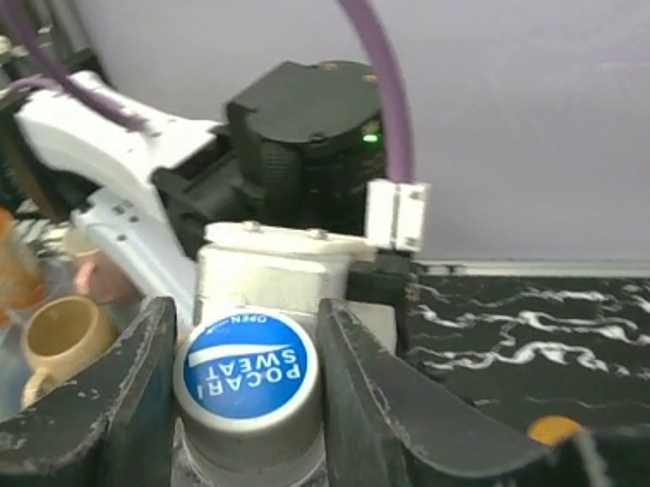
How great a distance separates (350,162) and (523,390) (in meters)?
0.467

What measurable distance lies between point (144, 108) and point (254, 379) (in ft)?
1.060

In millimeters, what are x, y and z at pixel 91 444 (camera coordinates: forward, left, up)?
(70, 25, -22)

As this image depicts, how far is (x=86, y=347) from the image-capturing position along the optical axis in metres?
0.679

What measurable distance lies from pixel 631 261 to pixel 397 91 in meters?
0.640

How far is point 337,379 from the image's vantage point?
0.117 m

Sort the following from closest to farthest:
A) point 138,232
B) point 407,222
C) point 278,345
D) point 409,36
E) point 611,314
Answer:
point 278,345
point 407,222
point 138,232
point 409,36
point 611,314

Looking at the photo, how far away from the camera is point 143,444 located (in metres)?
0.096

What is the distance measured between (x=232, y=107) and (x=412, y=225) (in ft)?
0.400

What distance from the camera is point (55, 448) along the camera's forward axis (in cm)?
6.9

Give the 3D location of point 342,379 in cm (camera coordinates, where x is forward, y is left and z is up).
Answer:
(11.0, -0.3, -2.2)

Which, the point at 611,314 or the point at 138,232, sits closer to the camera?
the point at 138,232

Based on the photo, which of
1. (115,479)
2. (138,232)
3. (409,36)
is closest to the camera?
(115,479)

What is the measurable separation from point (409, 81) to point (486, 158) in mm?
123

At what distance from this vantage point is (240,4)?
2.154 feet

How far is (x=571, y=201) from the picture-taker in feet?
2.467

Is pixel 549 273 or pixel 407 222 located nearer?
pixel 407 222

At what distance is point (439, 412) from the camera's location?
0.085 m

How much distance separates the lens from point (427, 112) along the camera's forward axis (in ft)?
2.317

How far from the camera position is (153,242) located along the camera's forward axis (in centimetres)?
50.6

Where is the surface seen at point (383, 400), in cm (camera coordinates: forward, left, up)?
(9.0, -0.7, -2.1)

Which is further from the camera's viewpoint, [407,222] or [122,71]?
[122,71]

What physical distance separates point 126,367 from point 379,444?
0.041 metres
